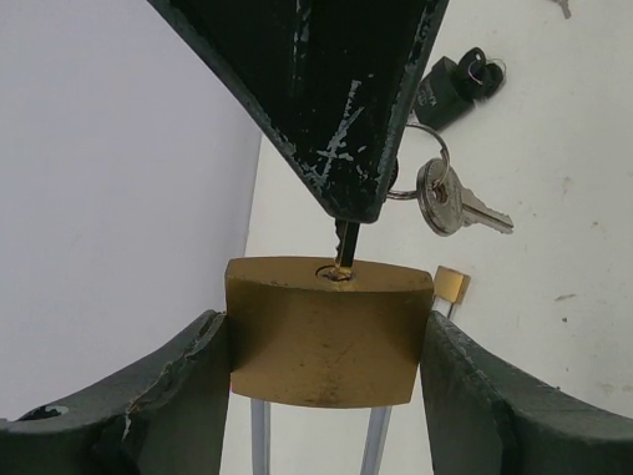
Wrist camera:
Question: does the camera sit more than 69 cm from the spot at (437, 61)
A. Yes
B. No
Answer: B

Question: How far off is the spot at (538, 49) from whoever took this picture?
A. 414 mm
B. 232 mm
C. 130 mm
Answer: A

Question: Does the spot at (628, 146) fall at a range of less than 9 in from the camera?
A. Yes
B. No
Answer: B

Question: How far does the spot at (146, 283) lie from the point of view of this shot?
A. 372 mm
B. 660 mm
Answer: B

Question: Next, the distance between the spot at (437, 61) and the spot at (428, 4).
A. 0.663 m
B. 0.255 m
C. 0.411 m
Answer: C

